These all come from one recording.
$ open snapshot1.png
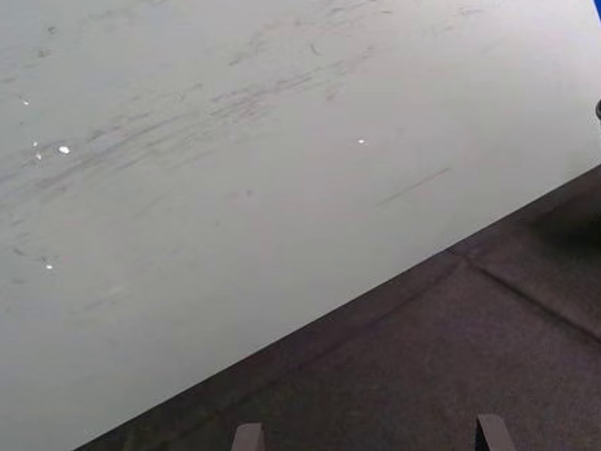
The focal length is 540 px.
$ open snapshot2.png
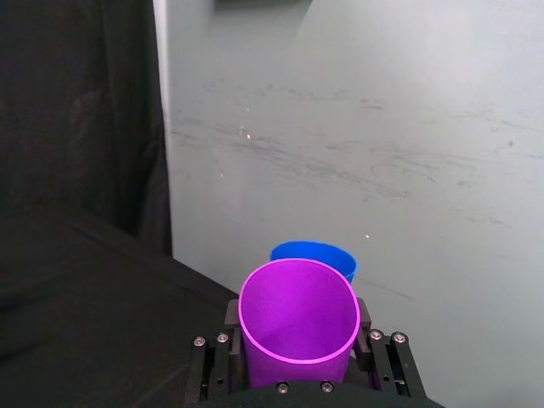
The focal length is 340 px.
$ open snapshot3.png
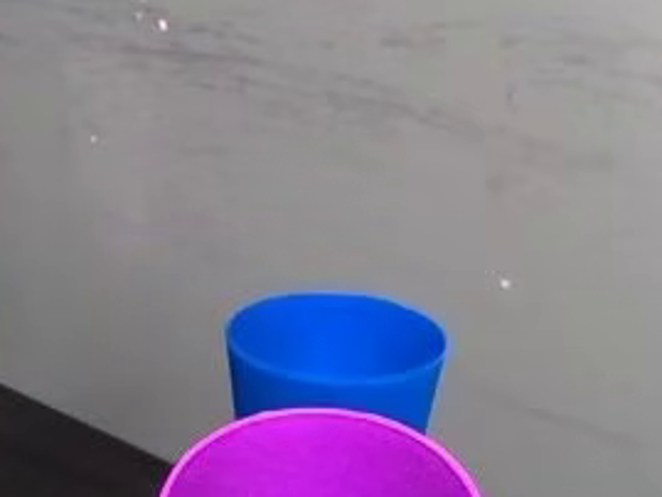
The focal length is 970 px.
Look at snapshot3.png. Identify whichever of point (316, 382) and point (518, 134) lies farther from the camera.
Comparing point (518, 134) and point (316, 382), the more distant object is point (518, 134).
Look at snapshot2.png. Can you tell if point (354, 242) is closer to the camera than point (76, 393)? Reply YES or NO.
NO.
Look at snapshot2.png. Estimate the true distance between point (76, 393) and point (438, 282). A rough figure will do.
Straight-line distance, point (76, 393) to point (438, 282): 0.55 m.
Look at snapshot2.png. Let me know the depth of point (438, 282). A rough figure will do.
From the lens, point (438, 282) is about 0.58 m away.
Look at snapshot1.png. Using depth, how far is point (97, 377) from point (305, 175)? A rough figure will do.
distance from point (97, 377) to point (305, 175) is roughly 0.38 m
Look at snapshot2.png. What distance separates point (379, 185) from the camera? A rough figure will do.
The distance between the camera and point (379, 185) comes out to 0.61 m.
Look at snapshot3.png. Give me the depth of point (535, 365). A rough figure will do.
Point (535, 365) sits 0.70 m from the camera.
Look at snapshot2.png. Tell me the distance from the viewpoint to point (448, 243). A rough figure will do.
Along the camera's viewing axis, point (448, 243) is 0.55 m out.
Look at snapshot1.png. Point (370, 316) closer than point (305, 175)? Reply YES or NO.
YES.
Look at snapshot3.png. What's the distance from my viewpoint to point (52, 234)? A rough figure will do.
The distance between the lens and point (52, 234) is 0.95 m.
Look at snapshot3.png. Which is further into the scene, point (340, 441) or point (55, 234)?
Between point (340, 441) and point (55, 234), the one lying at greater depth is point (55, 234).
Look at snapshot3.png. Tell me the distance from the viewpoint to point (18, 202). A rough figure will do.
The distance between the camera and point (18, 202) comes out to 0.97 m.
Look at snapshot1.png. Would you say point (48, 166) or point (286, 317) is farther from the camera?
Of point (48, 166) and point (286, 317), the one sitting further away is point (286, 317).
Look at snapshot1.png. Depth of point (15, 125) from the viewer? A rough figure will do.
The image puts point (15, 125) at a depth of 0.61 m.
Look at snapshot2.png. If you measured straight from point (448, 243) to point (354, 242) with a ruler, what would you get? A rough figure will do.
The straight-line distance between point (448, 243) and point (354, 242) is 0.17 m.
